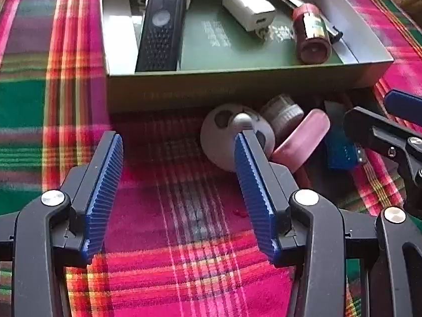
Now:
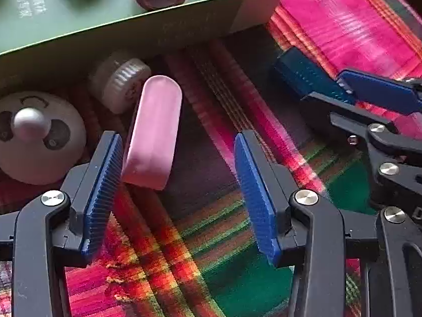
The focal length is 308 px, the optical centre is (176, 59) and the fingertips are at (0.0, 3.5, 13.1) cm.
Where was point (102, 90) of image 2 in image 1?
[275, 116]
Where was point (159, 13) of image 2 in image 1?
[316, 68]
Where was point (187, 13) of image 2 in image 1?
[332, 71]
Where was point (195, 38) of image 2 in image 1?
[332, 88]
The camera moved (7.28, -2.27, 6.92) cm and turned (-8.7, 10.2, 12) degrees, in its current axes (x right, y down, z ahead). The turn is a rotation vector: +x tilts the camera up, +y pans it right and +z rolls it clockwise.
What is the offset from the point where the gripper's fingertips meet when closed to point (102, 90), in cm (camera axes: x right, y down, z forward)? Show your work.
Match in image 1: (275, 116)
Lens distortion: too large to triangulate
Estimated depth ≈ 13.4 cm
Right of the camera = (x − centre x) × depth / focal length = (102 − 176) × 13.4 / 308 = -3.2 cm
Down from the camera = (y − centre y) × depth / focal length = (90 − 59) × 13.4 / 308 = 1.3 cm
From the fingertips = (right, down, depth) − fingertips = (-3.2, 1.3, 13.4) − (0.0, 3.5, 13.1) = (-3.2, -2.2, 0.3) cm
Would closing now pinch that exact spot? no
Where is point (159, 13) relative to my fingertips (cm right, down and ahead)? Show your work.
Match in image 1: (316, 68)
Lens distortion: too large to triangulate
Estimated depth ≈ 14.2 cm
Right of the camera = (x − centre x) × depth / focal length = (159 − 176) × 14.2 / 308 = -0.8 cm
Down from the camera = (y − centre y) × depth / focal length = (13 − 59) × 14.2 / 308 = -2.1 cm
From the fingertips = (right, down, depth) − fingertips = (-0.8, -2.1, 14.2) − (0.0, 3.5, 13.1) = (-0.8, -5.6, 1.1) cm
Would closing now pinch that exact spot? no
